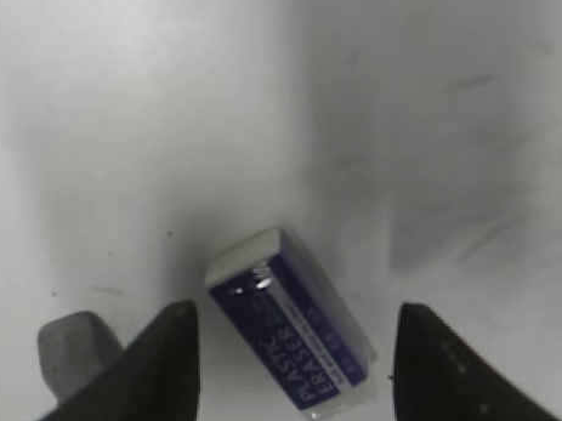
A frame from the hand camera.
(1) Tell me the distance from the viewpoint to pixel (x=472, y=35). A rough figure will do.
Solution: 12 centimetres
(2) How far back from the lens is pixel (x=497, y=277)? A rough figure will do.
Solution: 15 centimetres
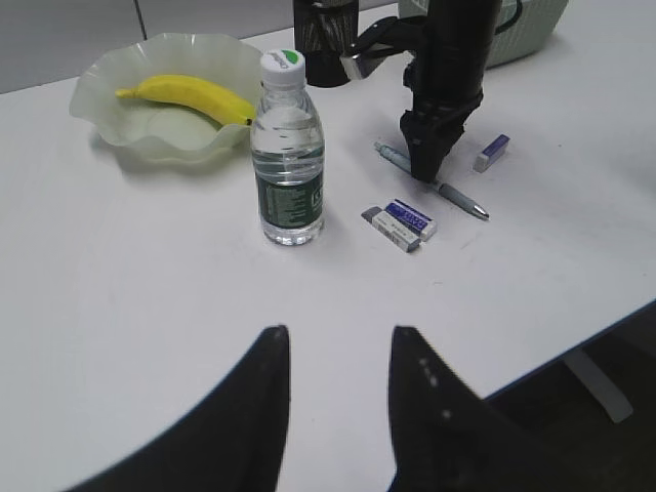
(3) Tell me the distance from the viewpoint to pixel (x=511, y=462). A rough figure will do.
Solution: 7 centimetres
(4) How far back from the lens is pixel (x=88, y=167)? A rough figure will do.
Solution: 53 centimetres
